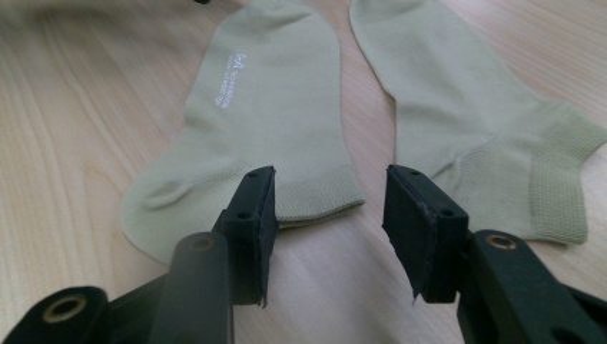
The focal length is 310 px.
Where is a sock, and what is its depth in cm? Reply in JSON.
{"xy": [500, 144], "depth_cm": 14.9}
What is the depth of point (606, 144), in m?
0.150
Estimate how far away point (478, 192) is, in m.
0.134
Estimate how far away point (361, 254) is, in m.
0.120
